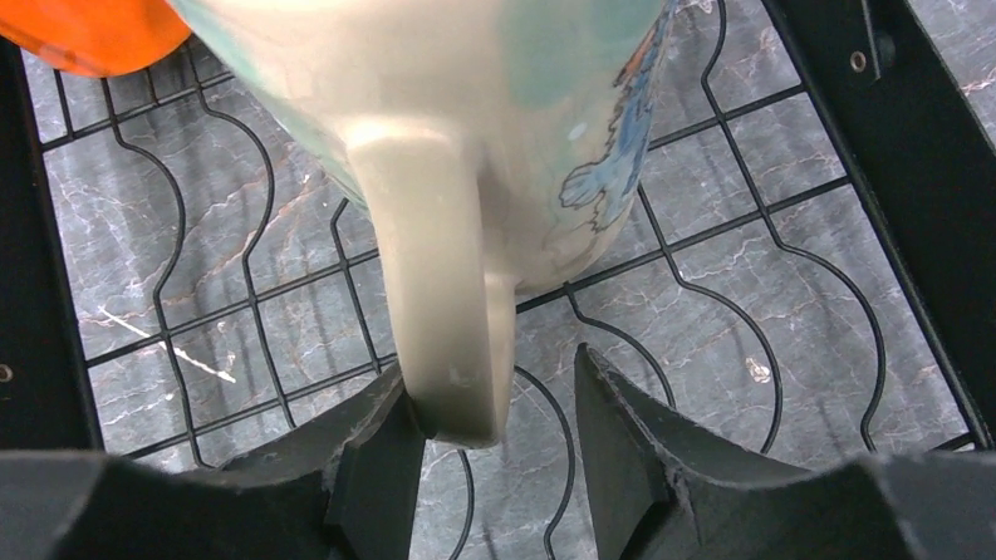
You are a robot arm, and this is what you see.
Q1. What distance lies between the tall cream mug near column 464, row 101 and the tips of the gripper? Answer in millimeters.
A1. 87mm.

Q2. Straight-line distance, gripper fingertips to the orange mug near column 97, row 35? Answer in millimeters.
A2. 184mm.

